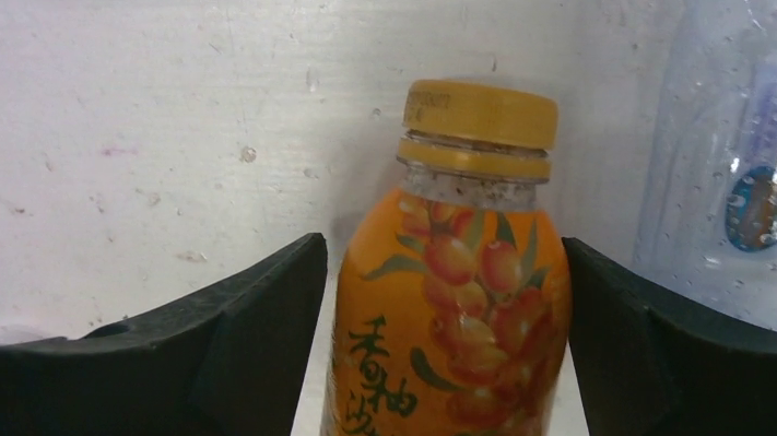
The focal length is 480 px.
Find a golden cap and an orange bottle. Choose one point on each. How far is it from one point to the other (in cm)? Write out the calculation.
Golden cap: at (471, 112), depth ≈ 10.6 cm
Orange bottle: at (451, 310), depth ≈ 10.0 cm
Difference in the image plane ≈ 4.3 cm
Depth difference = 10.6 − 10.0 = 0.6 cm
Total distance = √(difference in the image plane² + depth difference²) = √(4.3² + 0.6²) = 4.3 cm
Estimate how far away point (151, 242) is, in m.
0.16
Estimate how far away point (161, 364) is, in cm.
6.4
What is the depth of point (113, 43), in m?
0.14
